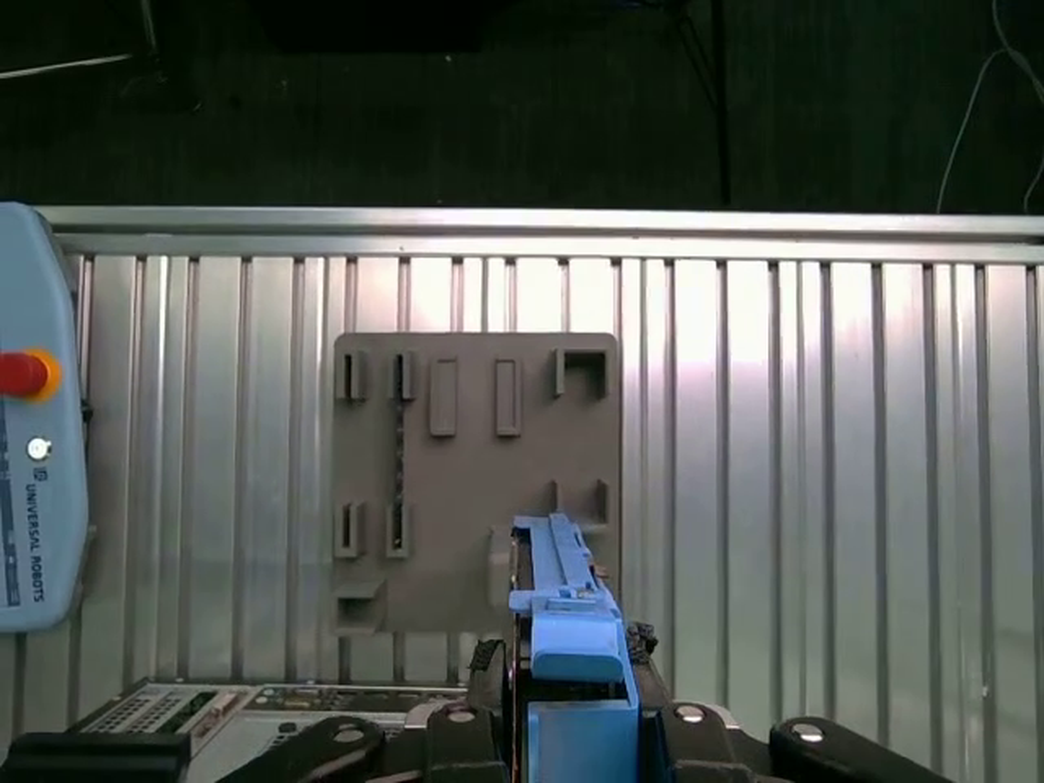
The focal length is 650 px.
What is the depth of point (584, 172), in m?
1.303
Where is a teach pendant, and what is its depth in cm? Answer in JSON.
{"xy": [35, 472], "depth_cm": 43.4}
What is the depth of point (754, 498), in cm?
47.8
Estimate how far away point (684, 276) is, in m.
0.484
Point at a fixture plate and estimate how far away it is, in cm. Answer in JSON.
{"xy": [473, 472], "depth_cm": 46.5}
